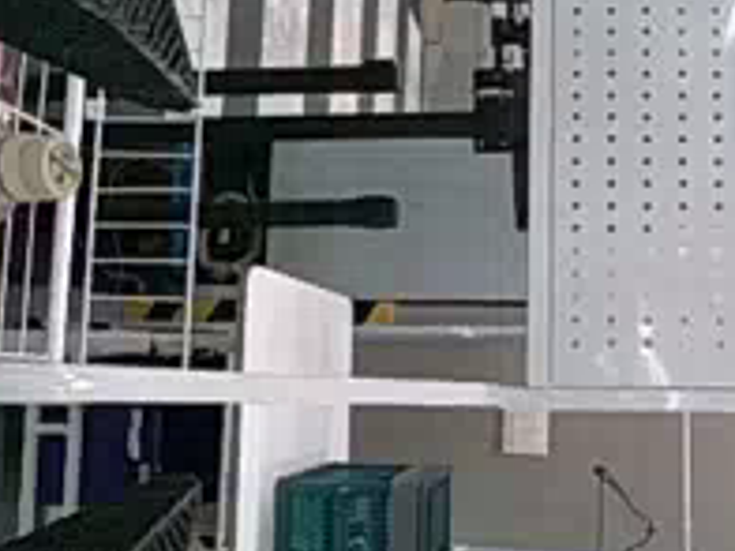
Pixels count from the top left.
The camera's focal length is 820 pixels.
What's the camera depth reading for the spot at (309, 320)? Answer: about 156 cm
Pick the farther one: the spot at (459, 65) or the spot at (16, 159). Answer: the spot at (459, 65)
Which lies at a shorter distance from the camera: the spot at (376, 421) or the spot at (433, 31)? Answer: the spot at (376, 421)
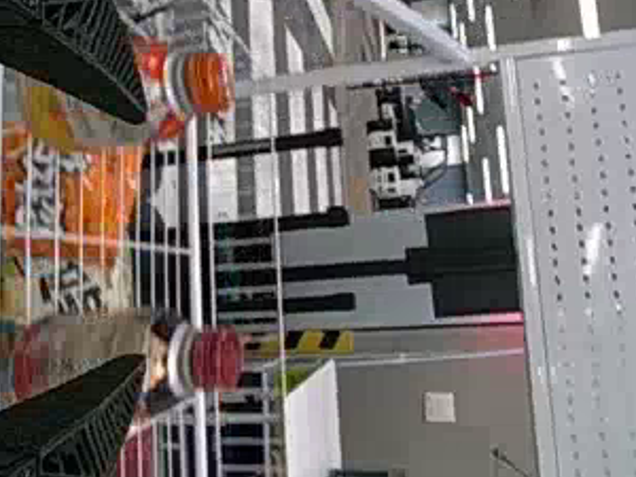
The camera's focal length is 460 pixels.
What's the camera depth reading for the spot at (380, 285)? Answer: about 217 cm
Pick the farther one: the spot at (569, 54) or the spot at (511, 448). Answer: the spot at (511, 448)
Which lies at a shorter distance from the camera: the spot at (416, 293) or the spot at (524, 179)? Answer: the spot at (524, 179)
